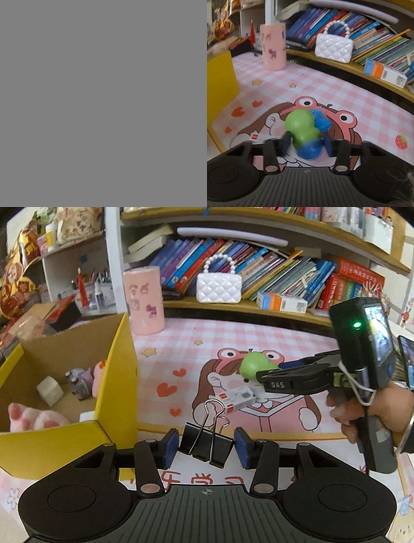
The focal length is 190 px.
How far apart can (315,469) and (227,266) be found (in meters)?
0.563

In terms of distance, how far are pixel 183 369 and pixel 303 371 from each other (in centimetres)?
22.5

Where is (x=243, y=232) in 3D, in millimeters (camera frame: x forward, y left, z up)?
(395, -94, 412)

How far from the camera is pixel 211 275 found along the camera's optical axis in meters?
0.458

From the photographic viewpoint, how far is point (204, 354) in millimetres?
391

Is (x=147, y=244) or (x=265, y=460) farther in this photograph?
(x=147, y=244)

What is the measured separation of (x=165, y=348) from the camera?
1.330ft

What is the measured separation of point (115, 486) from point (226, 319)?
1.803 feet

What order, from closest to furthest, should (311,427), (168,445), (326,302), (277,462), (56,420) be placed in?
1. (277,462)
2. (168,445)
3. (56,420)
4. (311,427)
5. (326,302)

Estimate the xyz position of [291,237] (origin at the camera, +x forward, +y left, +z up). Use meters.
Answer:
(0.437, -0.264, 0.470)

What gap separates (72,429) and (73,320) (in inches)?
25.20

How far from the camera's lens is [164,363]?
365 mm

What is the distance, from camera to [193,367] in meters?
0.358

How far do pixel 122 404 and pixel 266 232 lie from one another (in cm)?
60.7

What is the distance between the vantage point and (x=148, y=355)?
384mm

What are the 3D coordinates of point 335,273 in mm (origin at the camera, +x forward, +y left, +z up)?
(458, -420, 372)

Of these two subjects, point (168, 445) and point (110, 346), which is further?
point (110, 346)

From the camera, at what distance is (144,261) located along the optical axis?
0.490m

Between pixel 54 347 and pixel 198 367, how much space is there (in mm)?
277

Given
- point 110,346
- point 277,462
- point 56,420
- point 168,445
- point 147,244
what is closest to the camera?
point 277,462

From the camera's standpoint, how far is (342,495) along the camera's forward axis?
0.155 ft

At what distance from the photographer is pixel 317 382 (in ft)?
0.556

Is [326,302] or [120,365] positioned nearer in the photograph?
[120,365]
